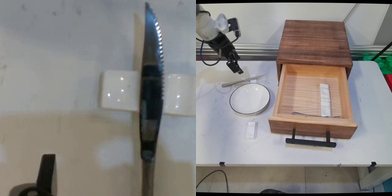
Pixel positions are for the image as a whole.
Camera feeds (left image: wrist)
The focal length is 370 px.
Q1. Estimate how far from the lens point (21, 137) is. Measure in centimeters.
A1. About 31.0 centimeters

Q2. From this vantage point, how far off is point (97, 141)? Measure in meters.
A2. About 0.303 meters

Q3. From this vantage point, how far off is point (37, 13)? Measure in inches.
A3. About 12.3 inches

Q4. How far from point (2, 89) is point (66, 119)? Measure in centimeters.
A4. About 6.2 centimeters

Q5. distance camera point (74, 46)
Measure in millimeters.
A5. About 308 millimeters

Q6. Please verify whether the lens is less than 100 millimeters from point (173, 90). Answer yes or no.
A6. No

